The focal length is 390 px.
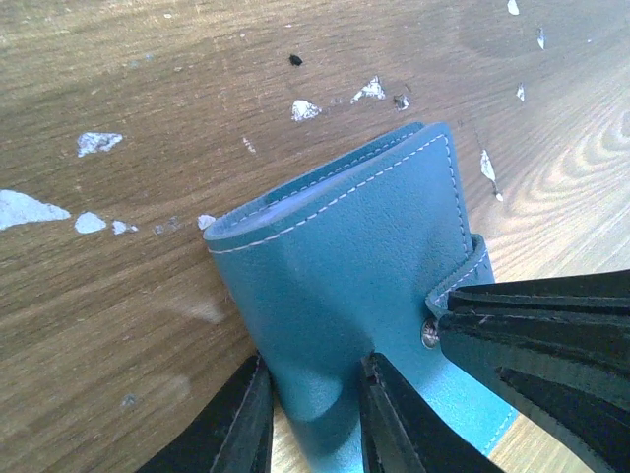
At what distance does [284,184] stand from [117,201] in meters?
0.038

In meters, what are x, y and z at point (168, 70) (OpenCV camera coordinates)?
(-0.031, -0.036, 0.082)

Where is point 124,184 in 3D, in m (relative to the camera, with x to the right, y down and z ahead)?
(-0.039, -0.012, 0.079)

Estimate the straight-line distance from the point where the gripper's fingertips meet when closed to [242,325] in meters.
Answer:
0.023

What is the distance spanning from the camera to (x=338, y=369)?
88mm

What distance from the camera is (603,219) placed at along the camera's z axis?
0.202m

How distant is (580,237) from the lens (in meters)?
0.190

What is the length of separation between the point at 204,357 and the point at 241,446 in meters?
0.028

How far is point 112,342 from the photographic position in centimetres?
8.0

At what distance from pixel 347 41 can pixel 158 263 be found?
7.7 cm

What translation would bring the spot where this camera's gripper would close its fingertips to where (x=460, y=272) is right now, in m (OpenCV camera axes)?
(0.041, -0.025, 0.015)

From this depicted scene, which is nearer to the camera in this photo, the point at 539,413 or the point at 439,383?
the point at 539,413

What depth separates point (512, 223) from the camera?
0.156 metres

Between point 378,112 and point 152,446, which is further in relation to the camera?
point 378,112

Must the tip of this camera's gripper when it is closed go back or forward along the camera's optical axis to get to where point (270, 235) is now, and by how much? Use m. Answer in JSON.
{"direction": "back", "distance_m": 0.022}

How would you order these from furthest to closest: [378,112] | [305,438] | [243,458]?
1. [378,112]
2. [305,438]
3. [243,458]

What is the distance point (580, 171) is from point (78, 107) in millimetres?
206

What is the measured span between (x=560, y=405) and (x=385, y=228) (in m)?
0.054

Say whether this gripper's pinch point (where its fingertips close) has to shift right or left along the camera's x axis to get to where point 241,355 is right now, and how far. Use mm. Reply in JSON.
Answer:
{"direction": "left", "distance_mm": 19}

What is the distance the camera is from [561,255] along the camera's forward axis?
0.181 m

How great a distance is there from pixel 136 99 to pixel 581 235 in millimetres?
205

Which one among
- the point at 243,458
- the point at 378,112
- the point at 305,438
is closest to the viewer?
the point at 243,458

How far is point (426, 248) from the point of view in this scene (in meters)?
0.101

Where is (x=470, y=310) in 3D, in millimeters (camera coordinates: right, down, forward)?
(38, 17, 94)

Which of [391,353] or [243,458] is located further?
[391,353]

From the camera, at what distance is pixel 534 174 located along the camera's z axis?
162mm

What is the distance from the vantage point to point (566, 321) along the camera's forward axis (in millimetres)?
75
